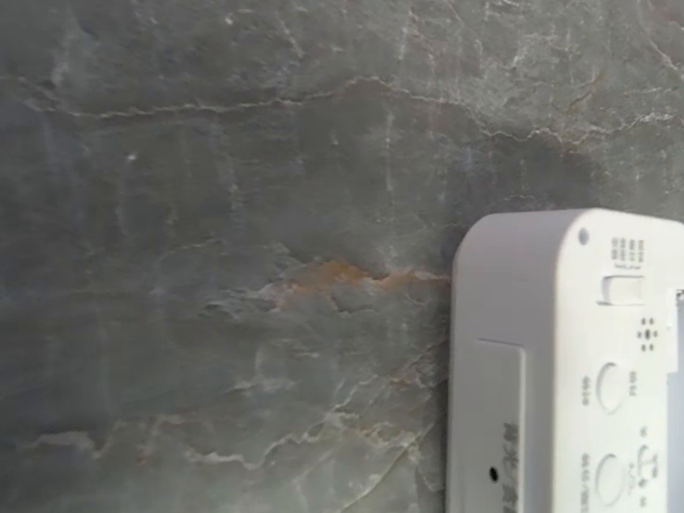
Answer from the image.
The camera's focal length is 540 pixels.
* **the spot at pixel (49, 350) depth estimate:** 124mm
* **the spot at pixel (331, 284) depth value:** 152mm
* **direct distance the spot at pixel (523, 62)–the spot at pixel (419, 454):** 131mm
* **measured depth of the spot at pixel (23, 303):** 122mm
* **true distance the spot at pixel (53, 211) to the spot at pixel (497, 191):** 126mm
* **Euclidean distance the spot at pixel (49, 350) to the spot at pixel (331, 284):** 64mm
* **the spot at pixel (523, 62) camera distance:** 188mm
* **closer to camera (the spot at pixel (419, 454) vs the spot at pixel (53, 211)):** The spot at pixel (53, 211)
